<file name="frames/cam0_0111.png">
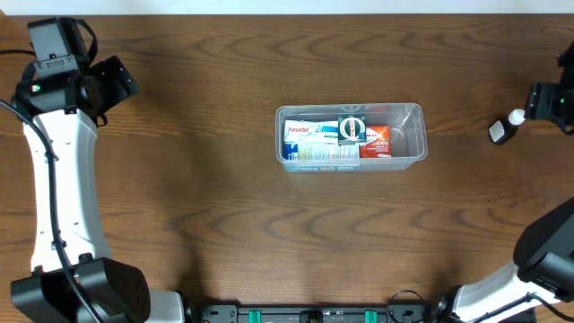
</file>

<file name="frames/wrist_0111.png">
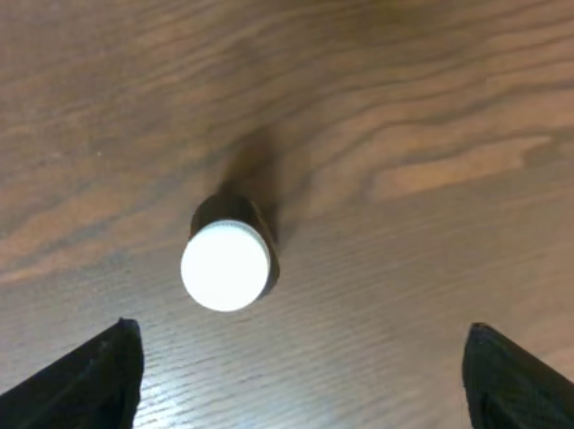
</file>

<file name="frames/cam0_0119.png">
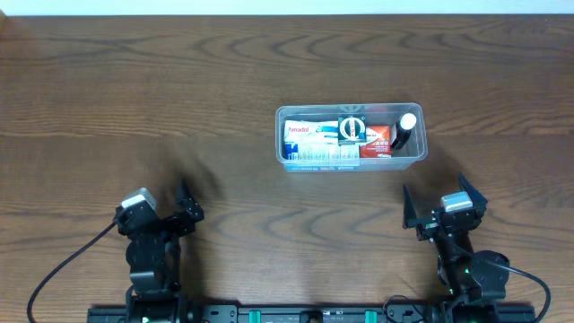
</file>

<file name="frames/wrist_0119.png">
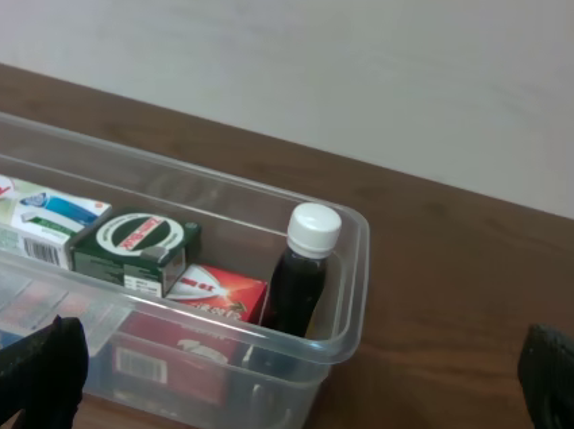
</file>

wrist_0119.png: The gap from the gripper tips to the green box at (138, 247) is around 21 cm.
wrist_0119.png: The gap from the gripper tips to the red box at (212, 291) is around 21 cm.
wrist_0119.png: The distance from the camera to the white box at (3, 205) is 29 cm.
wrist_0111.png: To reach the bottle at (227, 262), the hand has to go left.
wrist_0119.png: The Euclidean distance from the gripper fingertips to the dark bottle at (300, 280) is 16 cm.
